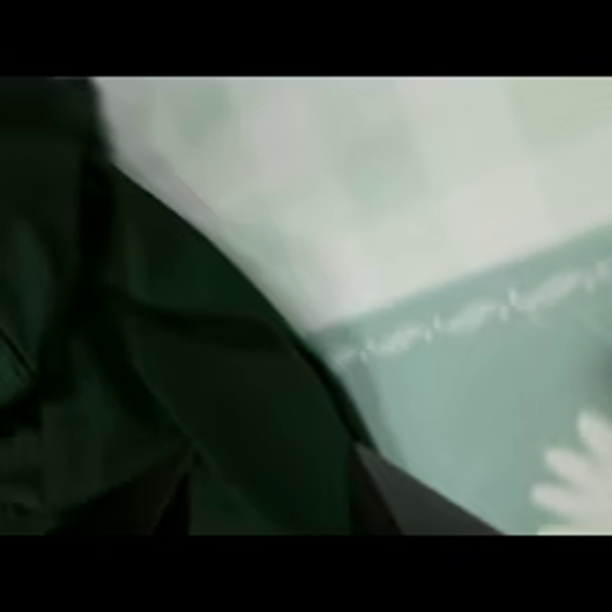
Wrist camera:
From the camera, how far is pixel x=523, y=249?
A) 51.5 cm B) 27.7 cm C) 95.7 cm D) 177.8 cm
B
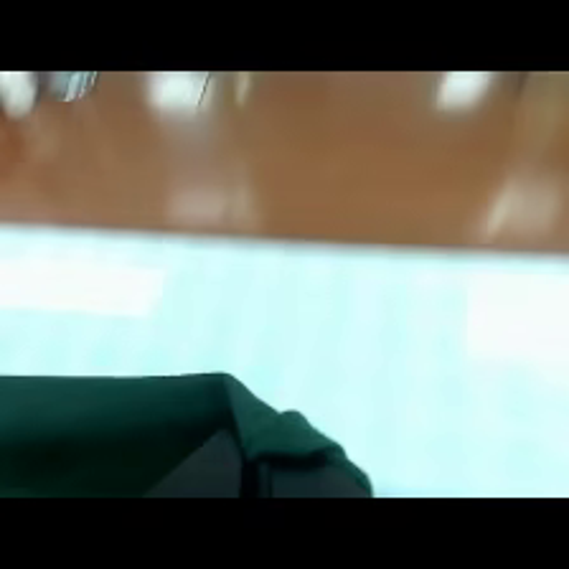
From the camera, how far is pixel x=217, y=473?
A) 7.6 cm B) 2.2 cm C) 14.2 cm D) 4.1 cm
C
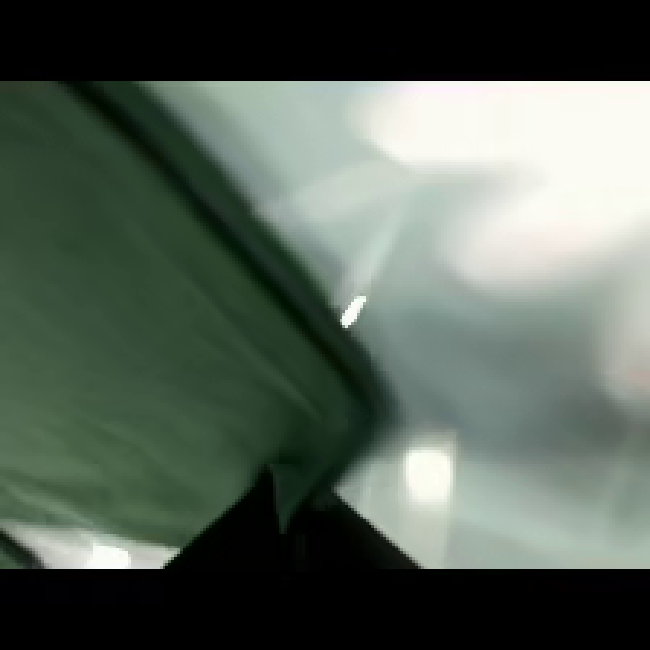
From the camera, how far is pixel x=384, y=544?
A) 14.2 cm B) 20.1 cm
A
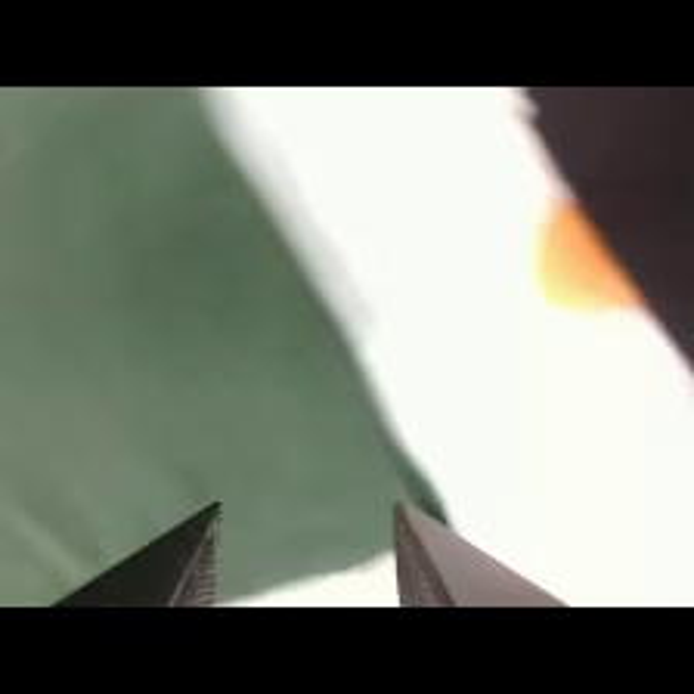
From the camera, how far is pixel x=661, y=543?
A) 39.4 cm B) 23.2 cm
B
